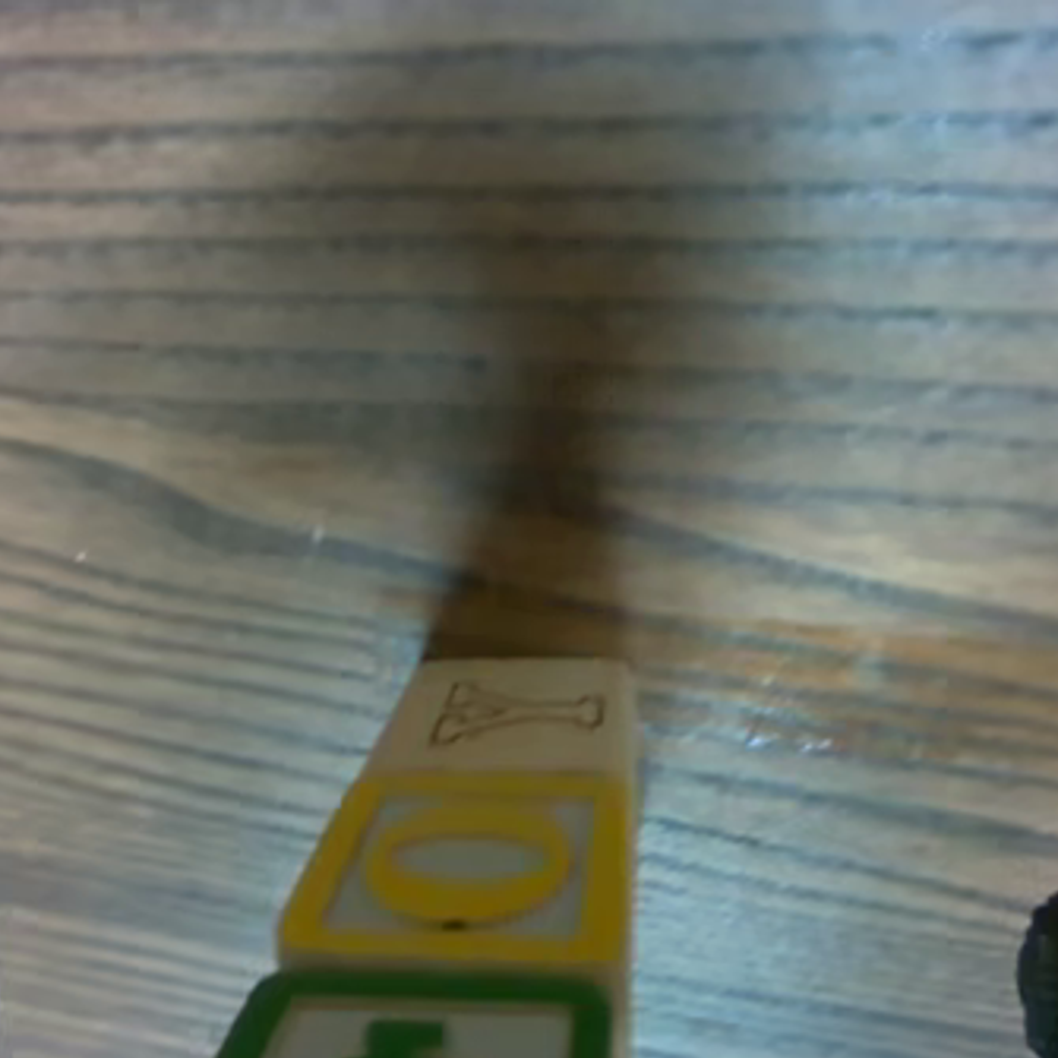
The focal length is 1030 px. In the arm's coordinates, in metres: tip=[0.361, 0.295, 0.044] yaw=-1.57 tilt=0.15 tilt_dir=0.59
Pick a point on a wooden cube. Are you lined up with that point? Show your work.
Wooden cube: pixel (364, 1053)
Going straight down, the gripper lands at: (564, 708)
Offset right in the picture ≈ -0.010 m
Offset up in the picture ≈ 0.005 m, ignoring height (the point only appears below the landing spot because of the viewpoint)
Picture right, in the arm's axes = (cos(yaw), sin(yaw)) = (cos(-1.57), sin(-1.57)) = (0.001, -1.000)
Picture up, in the arm's axes = (-sin(yaw), cos(yaw)) = (1.000, 0.001)
Move = offset right · picture right + offset up · picture up = -0.010 · (0.001, -1.000) + 0.005 · (1.000, 0.001) = (0.005, 0.010) m
Goal = tip + move = (0.361, 0.295) + (0.005, 0.010) = (0.366, 0.305) m
Length of the move = √(0.005² + 0.010²) = 0.011 m
Lined up (within 0.02 m)? 0.011 < 0.02, so yes
